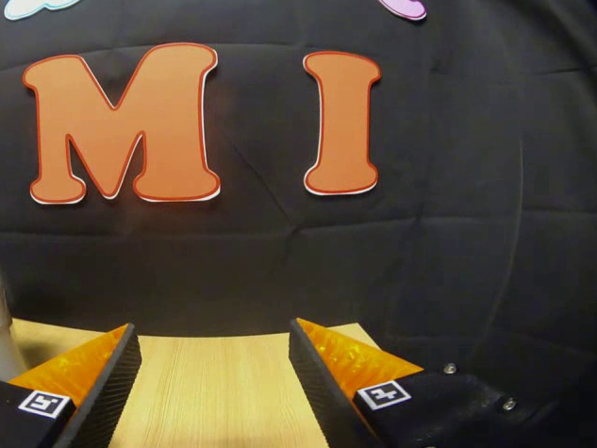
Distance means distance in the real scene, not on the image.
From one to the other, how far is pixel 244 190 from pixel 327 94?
213 mm

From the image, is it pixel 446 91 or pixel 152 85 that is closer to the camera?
pixel 152 85

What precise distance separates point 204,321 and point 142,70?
51.0cm

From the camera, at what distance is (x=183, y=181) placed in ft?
1.375

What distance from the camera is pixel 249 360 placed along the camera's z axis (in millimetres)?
503

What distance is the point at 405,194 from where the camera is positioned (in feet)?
1.726

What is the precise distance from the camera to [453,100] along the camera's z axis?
1.617 feet

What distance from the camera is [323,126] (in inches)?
17.55

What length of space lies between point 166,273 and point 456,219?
22.49 inches

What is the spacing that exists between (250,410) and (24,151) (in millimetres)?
607

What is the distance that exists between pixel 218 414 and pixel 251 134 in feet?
1.576

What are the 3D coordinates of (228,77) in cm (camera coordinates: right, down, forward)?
(-8.9, -24.0, 38.3)

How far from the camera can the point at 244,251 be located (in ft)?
1.615

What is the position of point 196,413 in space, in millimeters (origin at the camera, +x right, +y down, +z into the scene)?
(-119, 328, 353)

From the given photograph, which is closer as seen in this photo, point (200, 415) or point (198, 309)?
point (200, 415)

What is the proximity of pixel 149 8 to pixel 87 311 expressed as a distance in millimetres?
650

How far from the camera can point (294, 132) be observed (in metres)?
0.439

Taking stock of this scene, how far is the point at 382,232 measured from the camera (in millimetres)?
541

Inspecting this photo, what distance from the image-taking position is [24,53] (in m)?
0.263

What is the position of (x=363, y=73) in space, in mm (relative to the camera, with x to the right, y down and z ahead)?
(124, -266, 432)

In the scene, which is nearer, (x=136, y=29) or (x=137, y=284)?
(x=136, y=29)
